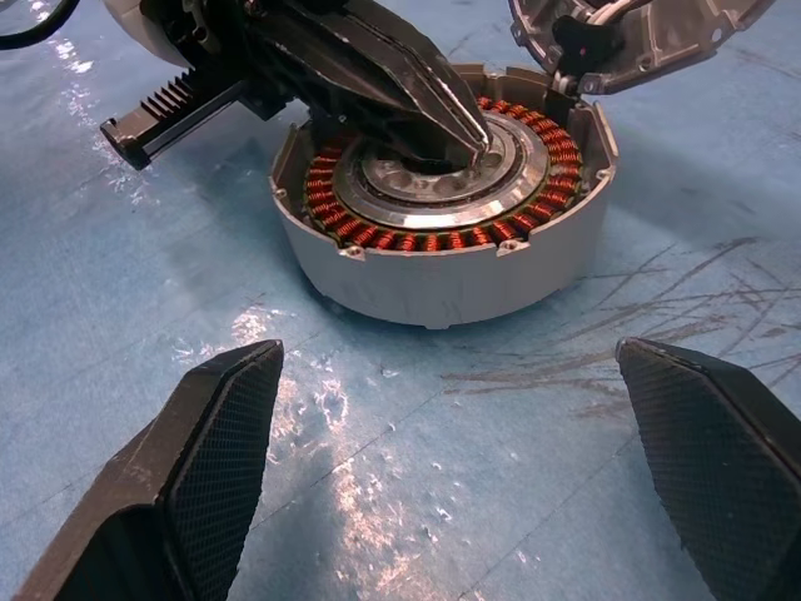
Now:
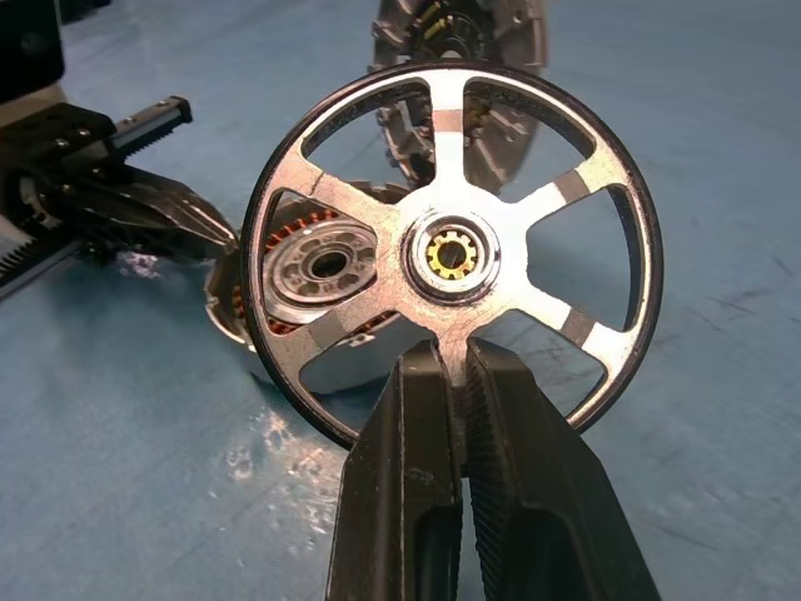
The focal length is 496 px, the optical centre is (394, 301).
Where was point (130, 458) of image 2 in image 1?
[155, 403]
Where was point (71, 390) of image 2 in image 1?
[77, 311]
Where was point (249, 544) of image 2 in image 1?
[329, 533]
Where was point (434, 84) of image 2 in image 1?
out of view
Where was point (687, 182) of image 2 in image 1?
out of view
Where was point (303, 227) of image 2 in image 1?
hidden
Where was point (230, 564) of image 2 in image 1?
[302, 561]
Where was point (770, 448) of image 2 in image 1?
out of view
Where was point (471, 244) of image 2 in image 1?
out of view
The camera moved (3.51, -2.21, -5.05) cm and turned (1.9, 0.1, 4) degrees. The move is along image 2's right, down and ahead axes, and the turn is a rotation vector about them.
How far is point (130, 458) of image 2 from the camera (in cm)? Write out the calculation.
In image 1: (155, 403)
Lens distortion: small
Without the rotation = (155, 403) rotated by (-1.9, -0.1, -4) degrees = (160, 437)
Parallax in x = 160 - 130 = 30 px
Pixels from centre = 160 - 394 = -234 px
Depth = (focal length * move right - pixels from centre * move ahead) / parallax = (496 * 3.51 - (-234) * (-5.05)) / 30 = (1740.96 - 1181.7) / 30 = 559.26 / 30 = 18.6 cm
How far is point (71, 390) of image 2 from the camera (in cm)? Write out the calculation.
In image 1: (77, 311)
Lens distortion: small
Without the rotation = (77, 311) rotated by (-1.9, -0.1, -4) degrees = (77, 350)
Parallax in y = 350 - 390 = -40 px
Pixels from centre = 350 - 301 = 49 px
Depth = (focal length * move down - pixels from centre * move ahead) / parallax = (496 * (-2.21) - 49 * (-5.05)) / (-40) = (-1096.16 - (-247.45)) / (-40) = -848.71 / (-40) = 21.2 cm
